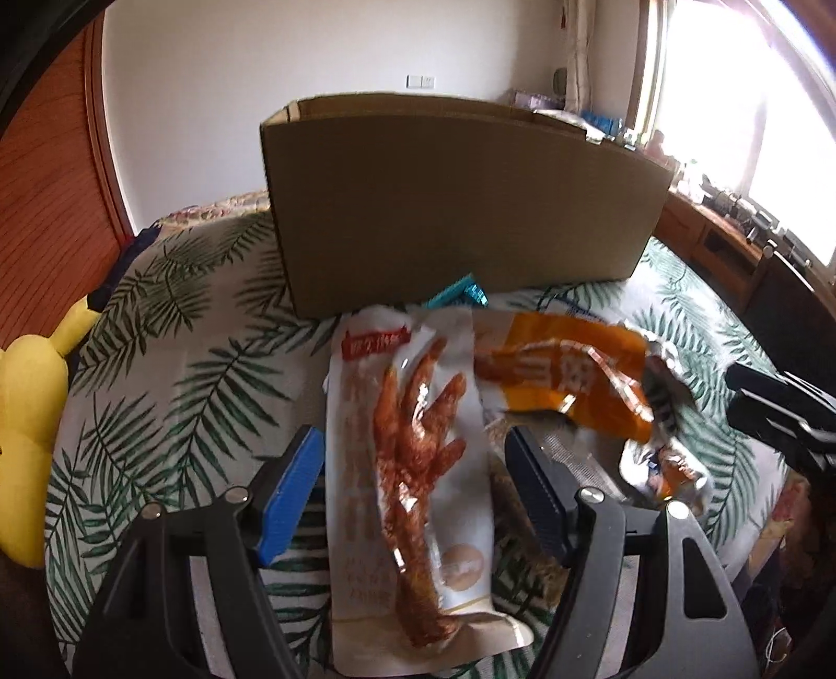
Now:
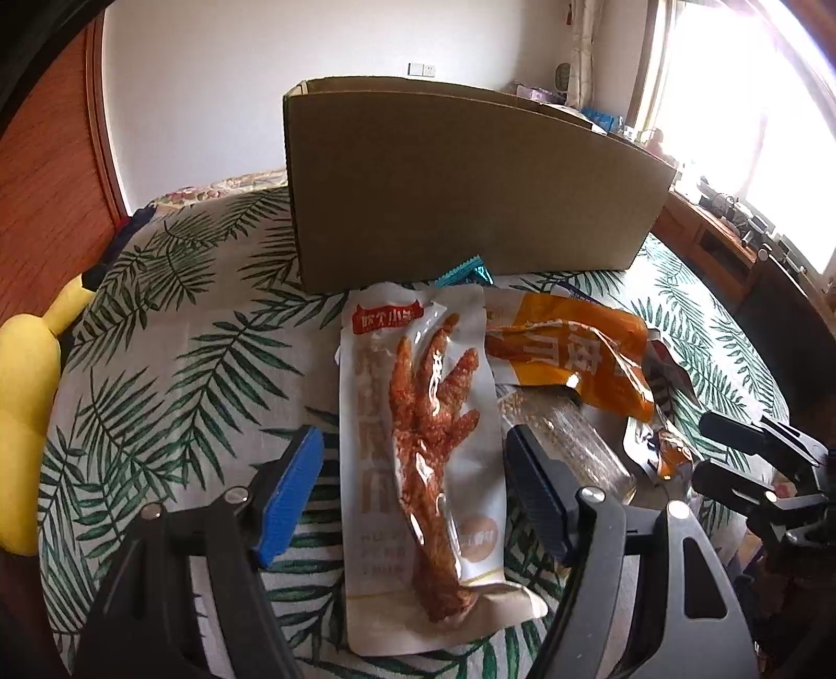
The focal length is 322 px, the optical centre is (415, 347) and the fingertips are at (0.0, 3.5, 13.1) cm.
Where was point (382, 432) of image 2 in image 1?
[369, 460]
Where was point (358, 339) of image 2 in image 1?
[346, 366]
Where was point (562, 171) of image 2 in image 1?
[553, 183]
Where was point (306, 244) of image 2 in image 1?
[293, 271]
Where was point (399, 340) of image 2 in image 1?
[385, 367]
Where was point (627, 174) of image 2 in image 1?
[624, 181]
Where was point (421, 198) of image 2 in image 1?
[407, 220]
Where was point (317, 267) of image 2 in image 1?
[305, 293]
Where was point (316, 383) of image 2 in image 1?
[305, 411]
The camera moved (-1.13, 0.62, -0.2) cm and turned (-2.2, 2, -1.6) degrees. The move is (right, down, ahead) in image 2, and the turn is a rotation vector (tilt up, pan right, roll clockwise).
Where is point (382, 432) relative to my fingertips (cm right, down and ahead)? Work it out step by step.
Match in image 1: (369, 460)
Lens distortion: too large to triangulate
Estimated depth ≈ 12.0 cm
Right of the camera = (x - centre x) × depth / focal length = (382 - 415) × 12.0 / 322 = -1.2 cm
Down from the camera = (y - centre y) × depth / focal length = (432 - 347) × 12.0 / 322 = 3.2 cm
Offset = (right, down, depth) - fingertips = (-1.2, 3.2, 12.0) - (0.0, 3.5, 13.1) = (-1.2, -0.3, -1.1) cm
Would the fingertips close on that exact spot? yes
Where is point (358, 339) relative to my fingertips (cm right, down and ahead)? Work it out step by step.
Match in image 1: (346, 366)
Lens distortion: small
Without the rotation = (346, 366) rotated by (2.2, -2, 1.6) degrees = (334, 352)
Shift in x = 334 - 358 = -24 px
Pixels from centre = 334 - 415 = -81 px
Depth = (focal length × move right - pixels from centre × move ahead) / shift = (322 × (-1.13) - (-81) × (-0.2)) / (-24) = (-363.86 - 16.2) / (-24) = -380.06 / (-24) = 15.8 cm
Right of the camera = (x - centre x) × depth / focal length = (358 - 415) × 15.8 / 322 = -2.8 cm
Down from the camera = (y - centre y) × depth / focal length = (339 - 347) × 15.8 / 322 = -0.4 cm
Offset = (right, down, depth) - fingertips = (-2.8, -0.4, 15.8) - (0.0, 3.5, 13.1) = (-2.8, -3.9, 2.7) cm
Would the fingertips close on that exact spot? no
